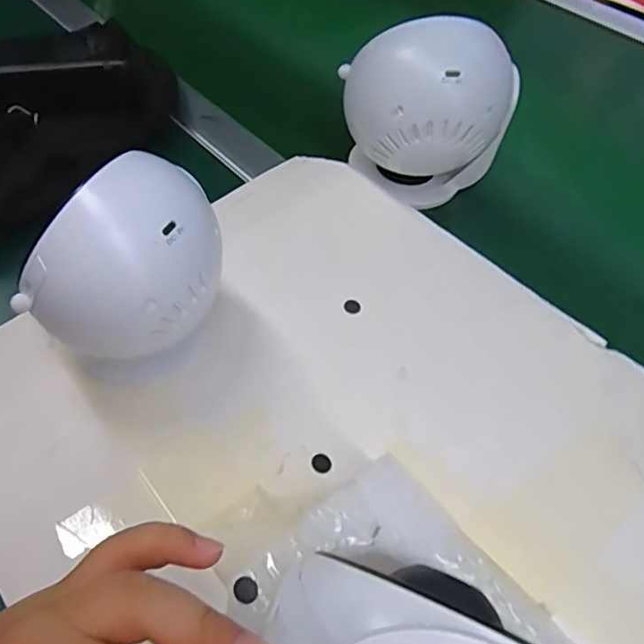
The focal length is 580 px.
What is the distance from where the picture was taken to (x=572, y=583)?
1.025ft

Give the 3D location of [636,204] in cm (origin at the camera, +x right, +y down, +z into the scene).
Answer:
(63.0, -24.9, 133.1)

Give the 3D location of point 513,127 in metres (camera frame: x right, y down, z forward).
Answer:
(0.390, -0.418, 1.304)

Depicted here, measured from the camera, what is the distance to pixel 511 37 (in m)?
1.174

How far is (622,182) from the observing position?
52.10 inches

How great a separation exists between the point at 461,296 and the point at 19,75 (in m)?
0.369

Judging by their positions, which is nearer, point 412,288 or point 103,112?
point 412,288

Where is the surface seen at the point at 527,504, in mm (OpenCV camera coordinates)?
(101, 92, 331)

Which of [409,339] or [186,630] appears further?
[409,339]

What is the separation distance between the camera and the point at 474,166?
45.1cm

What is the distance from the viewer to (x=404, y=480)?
287 millimetres

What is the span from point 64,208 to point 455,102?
25.0cm

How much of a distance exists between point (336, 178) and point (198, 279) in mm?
213

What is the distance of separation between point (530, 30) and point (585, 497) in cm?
107.5

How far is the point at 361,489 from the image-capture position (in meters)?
0.281

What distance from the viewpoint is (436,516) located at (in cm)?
27.9

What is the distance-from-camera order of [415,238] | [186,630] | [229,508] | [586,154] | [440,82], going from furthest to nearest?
[586,154] > [415,238] > [440,82] > [229,508] > [186,630]

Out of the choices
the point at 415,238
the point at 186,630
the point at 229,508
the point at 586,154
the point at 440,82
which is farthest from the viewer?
the point at 586,154

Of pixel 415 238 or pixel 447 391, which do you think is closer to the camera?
pixel 447 391

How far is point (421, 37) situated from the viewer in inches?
14.42

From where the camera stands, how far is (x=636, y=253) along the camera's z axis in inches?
53.82

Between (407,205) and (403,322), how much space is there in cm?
11.3

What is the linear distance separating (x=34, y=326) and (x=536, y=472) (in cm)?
29.9
